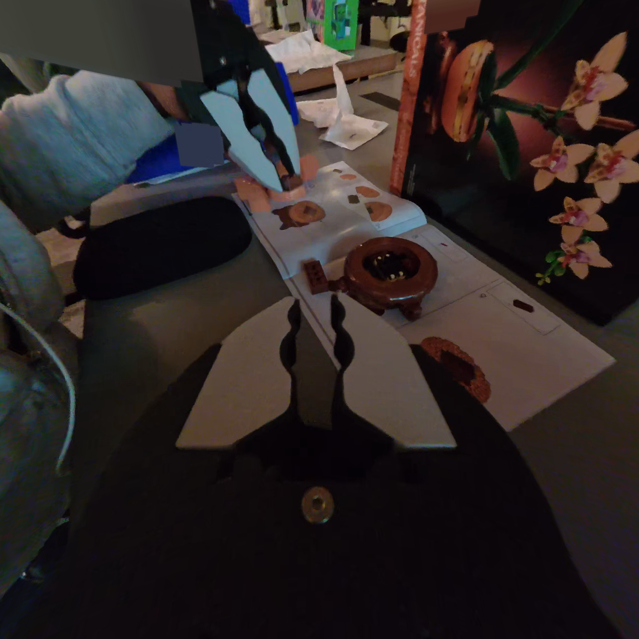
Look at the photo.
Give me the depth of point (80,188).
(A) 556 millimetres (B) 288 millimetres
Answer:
B
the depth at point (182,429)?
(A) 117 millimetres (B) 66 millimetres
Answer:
B
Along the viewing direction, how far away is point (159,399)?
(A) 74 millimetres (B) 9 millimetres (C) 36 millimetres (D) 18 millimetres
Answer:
A
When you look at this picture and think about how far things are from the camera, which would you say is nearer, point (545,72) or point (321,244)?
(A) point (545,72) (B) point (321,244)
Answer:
A
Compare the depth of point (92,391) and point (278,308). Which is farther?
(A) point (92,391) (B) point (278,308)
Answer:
A
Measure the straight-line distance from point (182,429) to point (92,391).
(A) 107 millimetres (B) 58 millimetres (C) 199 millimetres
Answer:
C
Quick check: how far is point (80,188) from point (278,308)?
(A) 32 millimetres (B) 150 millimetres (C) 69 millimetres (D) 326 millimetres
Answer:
D
